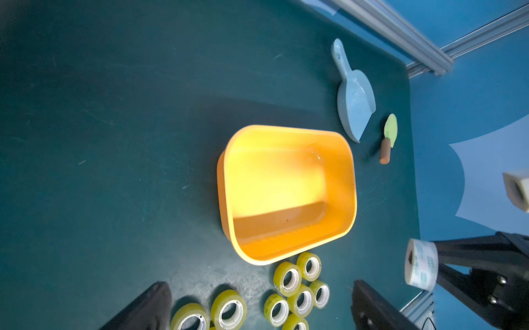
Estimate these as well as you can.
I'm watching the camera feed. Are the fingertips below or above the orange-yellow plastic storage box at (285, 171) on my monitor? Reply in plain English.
The fingertips appear below the orange-yellow plastic storage box at (285, 171) in the image.
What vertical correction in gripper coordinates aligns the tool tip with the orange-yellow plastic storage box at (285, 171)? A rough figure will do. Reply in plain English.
For the arm to point straight at the orange-yellow plastic storage box at (285, 171), its up/down shift in gripper coordinates is 6 cm down.
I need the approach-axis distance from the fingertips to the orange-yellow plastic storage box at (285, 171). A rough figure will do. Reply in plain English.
In the gripper's forward direction, the gap from the tips to the orange-yellow plastic storage box at (285, 171) measures 23 cm.
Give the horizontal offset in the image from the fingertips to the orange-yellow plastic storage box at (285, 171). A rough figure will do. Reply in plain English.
The left-right offset of the orange-yellow plastic storage box at (285, 171) with respect to the end effector is 4 cm right.
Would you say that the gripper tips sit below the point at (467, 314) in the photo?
No.
